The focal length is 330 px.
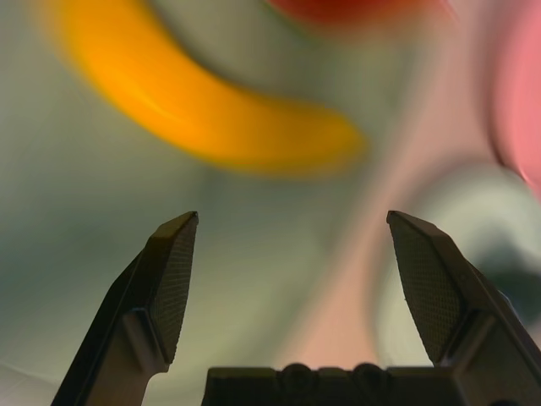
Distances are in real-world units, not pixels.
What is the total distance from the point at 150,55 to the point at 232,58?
0.041 m

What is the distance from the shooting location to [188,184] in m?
0.172

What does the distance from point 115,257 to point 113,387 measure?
10.3cm

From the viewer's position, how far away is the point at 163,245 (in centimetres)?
9.9

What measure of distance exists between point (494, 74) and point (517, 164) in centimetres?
7.8

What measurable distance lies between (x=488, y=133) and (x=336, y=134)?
0.462 ft

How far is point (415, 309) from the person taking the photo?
0.109 meters

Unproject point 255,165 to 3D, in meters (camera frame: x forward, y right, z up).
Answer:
(0.184, -0.006, 0.020)

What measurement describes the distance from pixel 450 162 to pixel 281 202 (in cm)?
13.9

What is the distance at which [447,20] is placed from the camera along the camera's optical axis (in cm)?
22.2

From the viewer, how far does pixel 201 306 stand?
0.185m

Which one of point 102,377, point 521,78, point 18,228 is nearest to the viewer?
point 102,377

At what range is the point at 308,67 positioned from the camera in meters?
0.187

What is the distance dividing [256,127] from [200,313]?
0.107 meters

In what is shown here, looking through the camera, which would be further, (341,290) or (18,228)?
(341,290)

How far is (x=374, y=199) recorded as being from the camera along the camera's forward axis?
0.220m

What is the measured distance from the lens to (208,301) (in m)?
0.186

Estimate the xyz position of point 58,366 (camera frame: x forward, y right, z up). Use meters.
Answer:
(0.163, -0.102, -0.081)

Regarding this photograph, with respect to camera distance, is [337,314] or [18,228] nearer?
[18,228]

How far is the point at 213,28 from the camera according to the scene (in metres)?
0.165

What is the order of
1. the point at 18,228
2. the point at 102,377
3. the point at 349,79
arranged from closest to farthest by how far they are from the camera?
the point at 102,377 → the point at 18,228 → the point at 349,79

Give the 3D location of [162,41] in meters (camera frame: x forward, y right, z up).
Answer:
(0.155, -0.048, 0.076)

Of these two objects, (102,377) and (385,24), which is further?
(385,24)
